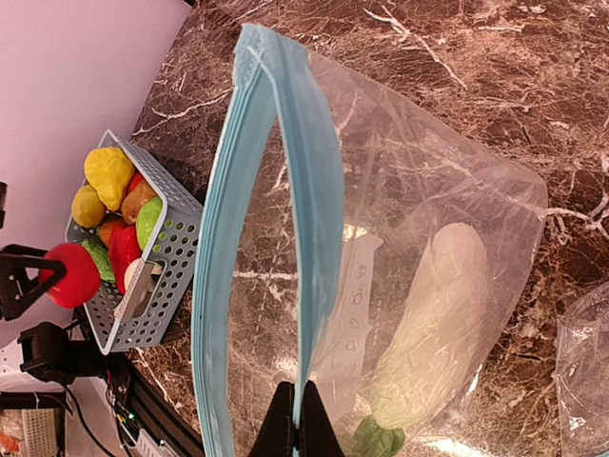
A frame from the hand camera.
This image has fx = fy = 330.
In the depth comparison of the surface at (541, 292) and the surface at (381, 181), the closer one is the surface at (541, 292).
The z-distance from the camera to the surface at (243, 309) is 32.0 centimeters.
The z-distance from the camera to the surface at (161, 333) is 37.5 centimeters.
From the lens, the surface at (423, 138) is about 24.5 centimeters away.
The estimated distance from the surface at (381, 181) to the surface at (566, 203) is 14.7 centimeters.
